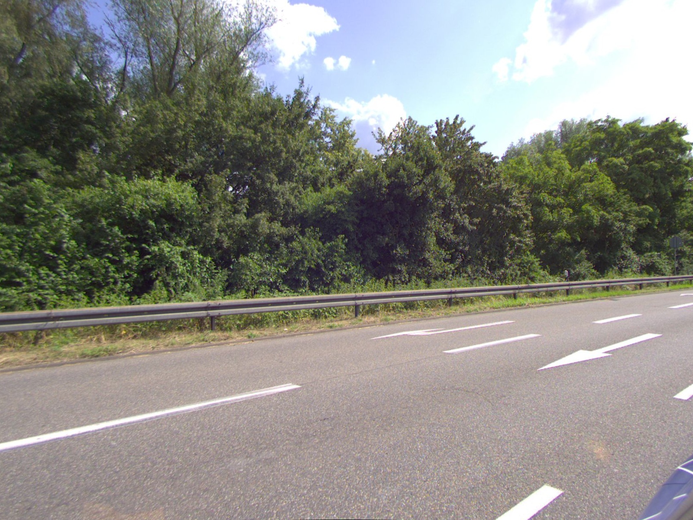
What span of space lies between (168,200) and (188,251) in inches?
60.8

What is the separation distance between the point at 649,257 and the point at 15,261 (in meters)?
37.7

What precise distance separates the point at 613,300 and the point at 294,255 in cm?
1378

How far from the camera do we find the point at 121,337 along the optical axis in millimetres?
8762

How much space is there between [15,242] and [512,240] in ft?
69.0

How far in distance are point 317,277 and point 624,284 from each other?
18.5 metres

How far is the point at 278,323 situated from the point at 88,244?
5.72 m

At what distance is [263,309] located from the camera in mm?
9684

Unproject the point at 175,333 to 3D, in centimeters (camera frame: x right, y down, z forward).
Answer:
(-344, 141, 867)

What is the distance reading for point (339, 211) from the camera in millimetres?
15941

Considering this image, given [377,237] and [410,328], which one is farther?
[377,237]

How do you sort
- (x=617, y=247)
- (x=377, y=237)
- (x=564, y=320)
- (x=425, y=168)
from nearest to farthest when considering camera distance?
(x=564, y=320) → (x=377, y=237) → (x=425, y=168) → (x=617, y=247)

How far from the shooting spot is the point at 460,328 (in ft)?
33.5

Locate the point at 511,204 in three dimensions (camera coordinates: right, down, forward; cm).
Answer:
(809, -260, 2102)

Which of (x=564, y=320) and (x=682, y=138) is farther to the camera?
(x=682, y=138)

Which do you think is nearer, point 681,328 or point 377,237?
point 681,328

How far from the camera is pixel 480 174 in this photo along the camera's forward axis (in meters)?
21.1

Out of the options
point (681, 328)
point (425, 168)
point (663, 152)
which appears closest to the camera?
point (681, 328)

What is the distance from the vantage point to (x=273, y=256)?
571 inches

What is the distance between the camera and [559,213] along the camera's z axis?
28.9m

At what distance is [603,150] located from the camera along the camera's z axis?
35886 millimetres

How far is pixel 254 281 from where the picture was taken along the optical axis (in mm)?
13985

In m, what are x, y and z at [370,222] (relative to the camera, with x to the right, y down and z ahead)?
(0.90, -1.38, 16.48)
